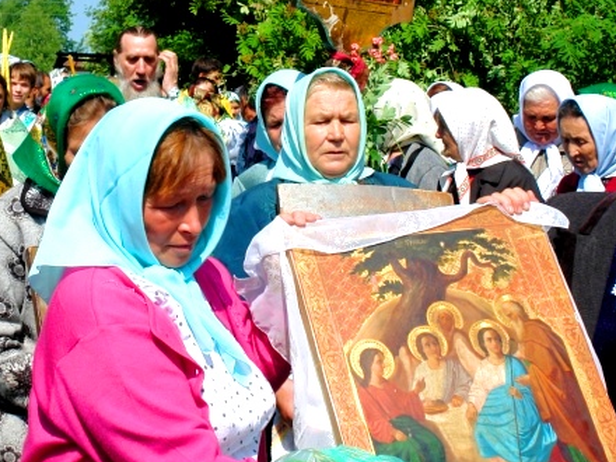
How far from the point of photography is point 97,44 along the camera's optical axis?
1054 inches

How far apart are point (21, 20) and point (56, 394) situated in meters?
34.6

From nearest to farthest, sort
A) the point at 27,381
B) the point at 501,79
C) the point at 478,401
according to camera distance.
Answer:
the point at 478,401 < the point at 27,381 < the point at 501,79

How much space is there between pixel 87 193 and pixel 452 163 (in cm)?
396

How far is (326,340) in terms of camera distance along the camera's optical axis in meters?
2.63

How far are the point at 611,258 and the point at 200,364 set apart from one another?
1168mm

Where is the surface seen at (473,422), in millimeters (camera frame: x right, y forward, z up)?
(364, 2654, -423)

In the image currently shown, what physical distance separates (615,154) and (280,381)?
125 inches

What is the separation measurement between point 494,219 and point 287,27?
16.5 feet

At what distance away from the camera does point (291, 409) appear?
2789 mm

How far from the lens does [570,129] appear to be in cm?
567

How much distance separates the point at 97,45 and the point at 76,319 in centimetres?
2538

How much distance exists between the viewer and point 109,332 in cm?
205

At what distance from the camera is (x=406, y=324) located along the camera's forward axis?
273cm

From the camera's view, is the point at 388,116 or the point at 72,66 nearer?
the point at 388,116

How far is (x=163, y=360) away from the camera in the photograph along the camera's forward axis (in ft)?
6.82

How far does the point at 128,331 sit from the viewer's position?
6.77ft

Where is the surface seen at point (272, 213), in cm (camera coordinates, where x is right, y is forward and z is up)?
(-12, 385, 6)

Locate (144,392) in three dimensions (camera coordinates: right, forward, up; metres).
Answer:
(-0.29, 2.02, -0.28)

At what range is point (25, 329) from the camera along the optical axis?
338 centimetres

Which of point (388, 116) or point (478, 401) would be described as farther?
point (388, 116)

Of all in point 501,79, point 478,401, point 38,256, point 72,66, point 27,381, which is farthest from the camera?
point 72,66
